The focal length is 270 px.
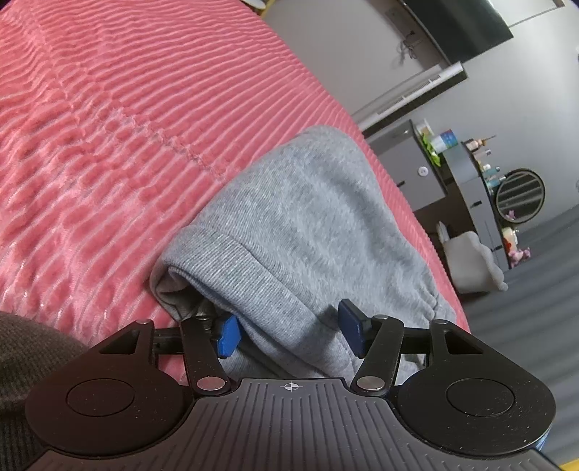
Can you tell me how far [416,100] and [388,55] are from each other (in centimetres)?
39.3

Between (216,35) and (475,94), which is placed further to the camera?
(475,94)

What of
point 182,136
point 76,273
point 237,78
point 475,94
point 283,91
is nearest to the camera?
point 76,273

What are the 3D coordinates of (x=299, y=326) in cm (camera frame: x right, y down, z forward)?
(0.5, 4.2, 13.8)

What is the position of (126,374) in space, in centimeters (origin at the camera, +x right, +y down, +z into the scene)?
(-4.6, 3.6, 6.0)

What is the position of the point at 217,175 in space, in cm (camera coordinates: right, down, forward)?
(-5.7, -5.5, 20.6)

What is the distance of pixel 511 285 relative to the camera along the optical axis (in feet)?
4.406

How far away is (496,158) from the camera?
4.482 feet

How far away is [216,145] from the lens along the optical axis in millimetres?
217

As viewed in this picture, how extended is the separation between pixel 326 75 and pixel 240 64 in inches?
59.52

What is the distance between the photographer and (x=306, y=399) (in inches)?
2.32

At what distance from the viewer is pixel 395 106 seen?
4.222 feet

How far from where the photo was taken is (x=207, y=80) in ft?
0.778

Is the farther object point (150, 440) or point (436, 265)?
point (436, 265)

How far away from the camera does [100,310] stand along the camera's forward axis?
0.116 meters

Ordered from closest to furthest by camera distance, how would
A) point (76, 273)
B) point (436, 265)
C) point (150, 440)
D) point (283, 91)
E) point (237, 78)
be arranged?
point (150, 440)
point (76, 273)
point (237, 78)
point (283, 91)
point (436, 265)

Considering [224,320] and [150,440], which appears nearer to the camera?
[150,440]

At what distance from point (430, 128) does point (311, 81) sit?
132.8 centimetres

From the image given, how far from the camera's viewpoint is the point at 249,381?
65 millimetres

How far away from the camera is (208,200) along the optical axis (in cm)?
19.1

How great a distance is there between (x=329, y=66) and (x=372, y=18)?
445 mm

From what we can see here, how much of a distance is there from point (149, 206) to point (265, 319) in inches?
4.04

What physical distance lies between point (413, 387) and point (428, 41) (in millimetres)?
1871
